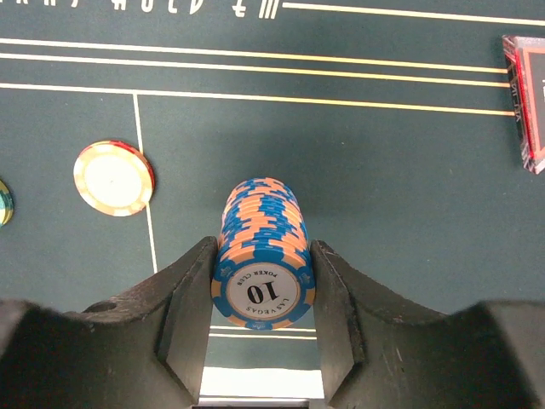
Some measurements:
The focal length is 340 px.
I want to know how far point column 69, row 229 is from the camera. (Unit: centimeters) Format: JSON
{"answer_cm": 19.0}
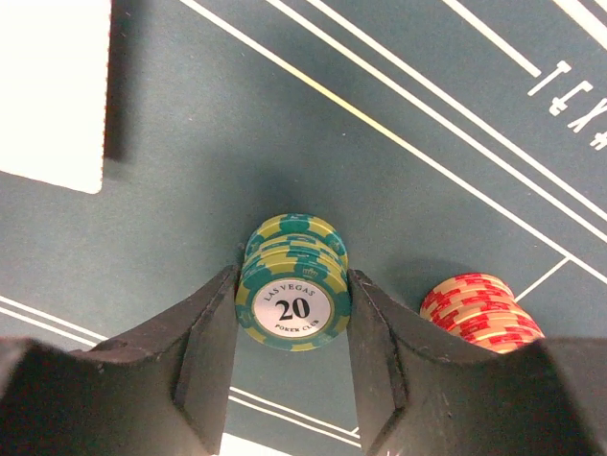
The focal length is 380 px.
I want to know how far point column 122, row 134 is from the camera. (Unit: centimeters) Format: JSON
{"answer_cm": 12.7}
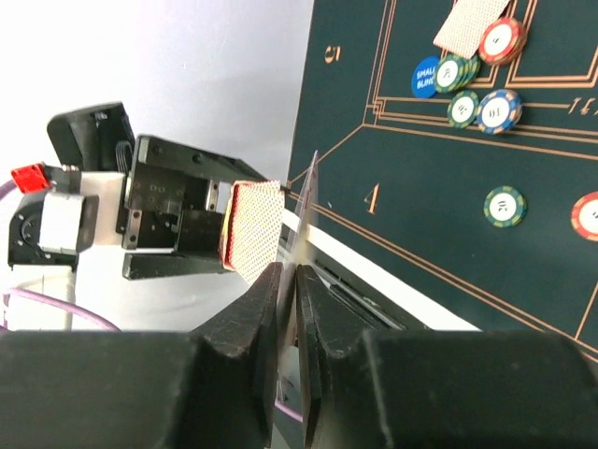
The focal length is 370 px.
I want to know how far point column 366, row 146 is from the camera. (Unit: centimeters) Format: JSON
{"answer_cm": 54.9}
